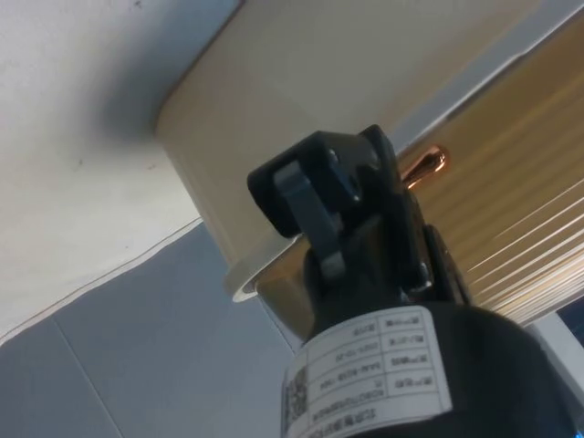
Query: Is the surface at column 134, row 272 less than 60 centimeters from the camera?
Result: No.
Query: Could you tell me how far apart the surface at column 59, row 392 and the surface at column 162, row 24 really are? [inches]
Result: About 45.4 inches.
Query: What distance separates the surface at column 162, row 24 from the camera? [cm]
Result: About 30.9 centimeters.
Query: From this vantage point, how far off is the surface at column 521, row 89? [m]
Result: About 0.259 meters.
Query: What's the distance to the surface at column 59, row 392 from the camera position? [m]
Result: About 1.255 meters.
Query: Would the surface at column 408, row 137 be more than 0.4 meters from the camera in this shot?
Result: No.
